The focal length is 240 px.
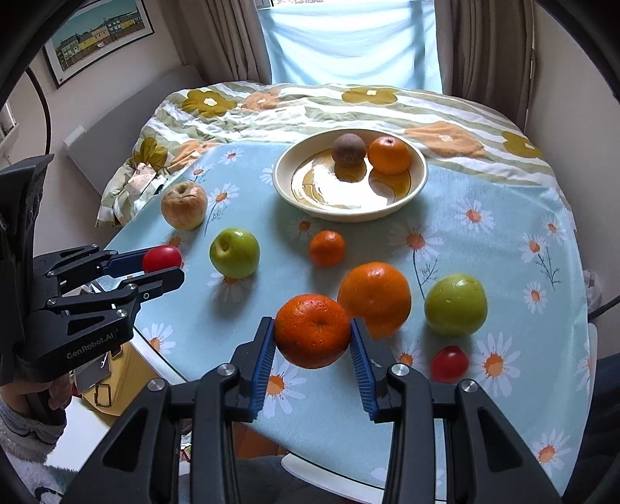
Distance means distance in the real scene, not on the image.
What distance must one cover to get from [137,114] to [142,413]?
5.031ft

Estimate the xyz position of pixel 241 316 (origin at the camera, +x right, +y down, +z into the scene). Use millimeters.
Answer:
(-69, 51, 230)

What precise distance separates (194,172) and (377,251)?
1.260 feet

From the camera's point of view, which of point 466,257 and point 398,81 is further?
point 398,81

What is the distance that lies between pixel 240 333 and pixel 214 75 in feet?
5.847

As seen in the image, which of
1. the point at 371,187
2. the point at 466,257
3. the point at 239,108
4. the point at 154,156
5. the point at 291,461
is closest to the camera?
the point at 291,461

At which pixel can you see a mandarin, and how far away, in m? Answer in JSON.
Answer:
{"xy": [312, 330], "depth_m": 0.105}

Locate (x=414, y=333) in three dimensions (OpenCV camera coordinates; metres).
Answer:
(0.091, 0.060, 0.190)

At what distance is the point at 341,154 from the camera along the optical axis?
0.960 ft

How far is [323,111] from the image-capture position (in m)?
0.834

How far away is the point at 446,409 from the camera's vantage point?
0.195 ft

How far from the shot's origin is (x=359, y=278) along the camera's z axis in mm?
175

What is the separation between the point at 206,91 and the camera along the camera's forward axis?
100.6cm

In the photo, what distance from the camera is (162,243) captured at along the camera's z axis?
318 millimetres

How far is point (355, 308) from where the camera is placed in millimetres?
170

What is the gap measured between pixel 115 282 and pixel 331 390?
31.2 cm

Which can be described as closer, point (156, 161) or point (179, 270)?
point (179, 270)

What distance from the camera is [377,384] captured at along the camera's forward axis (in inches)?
2.73
